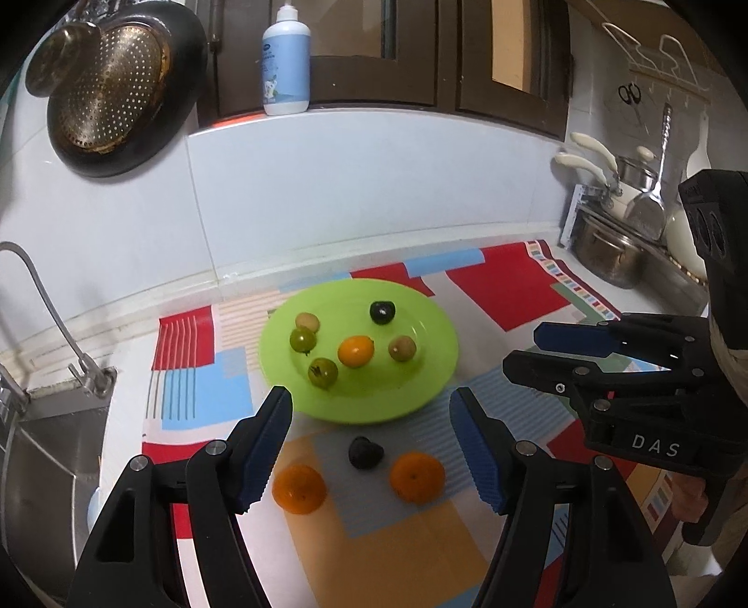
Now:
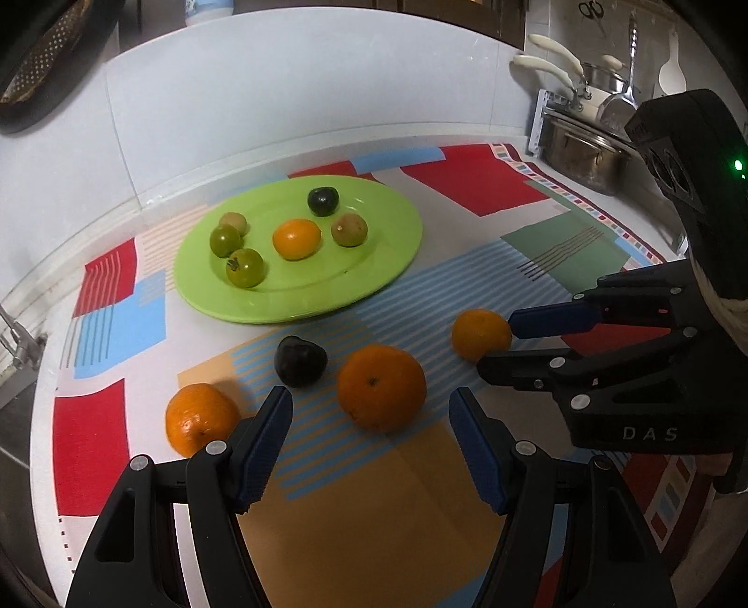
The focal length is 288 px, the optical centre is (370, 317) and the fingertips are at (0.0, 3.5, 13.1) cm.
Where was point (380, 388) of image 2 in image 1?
[419, 481]
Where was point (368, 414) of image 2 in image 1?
[409, 494]
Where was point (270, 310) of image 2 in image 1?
[342, 412]
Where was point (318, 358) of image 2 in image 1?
[378, 453]
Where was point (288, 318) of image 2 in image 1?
[357, 422]
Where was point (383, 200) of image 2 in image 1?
[429, 316]
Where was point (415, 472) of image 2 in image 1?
[430, 528]
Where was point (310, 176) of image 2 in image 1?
[370, 278]
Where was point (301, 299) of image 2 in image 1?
[366, 407]
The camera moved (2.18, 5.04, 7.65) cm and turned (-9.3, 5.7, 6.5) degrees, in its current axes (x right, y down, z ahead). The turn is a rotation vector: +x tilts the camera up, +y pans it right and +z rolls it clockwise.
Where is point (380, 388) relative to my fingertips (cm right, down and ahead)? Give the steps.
Same point in image 1: (419, 481)
Lens distortion: too large to triangulate
Estimated depth ≈ 11.6 cm
Right of the camera = (x - centre x) × depth / focal length = (380 - 370) × 11.6 / 288 = 0.4 cm
Down from the camera = (y - centre y) × depth / focal length = (388 - 317) × 11.6 / 288 = 2.9 cm
Offset = (right, down, depth) - fingertips = (0.4, 2.9, 11.6) - (0.0, 3.5, 13.1) = (0.4, -0.6, -1.5) cm
Is that point where the fingertips would close? yes
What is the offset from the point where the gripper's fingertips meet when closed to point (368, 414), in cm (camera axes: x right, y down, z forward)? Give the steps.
Same point in image 1: (409, 494)
Lens distortion: too large to triangulate
Estimated depth ≈ 11.6 cm
Right of the camera ≈ -0.1 cm
Down from the camera ≈ 4.1 cm
Offset = (right, down, depth) - fingertips = (-0.1, 4.1, 11.6) - (0.0, 3.5, 13.1) = (-0.1, 0.6, -1.5) cm
Is that point where the fingertips would close? yes
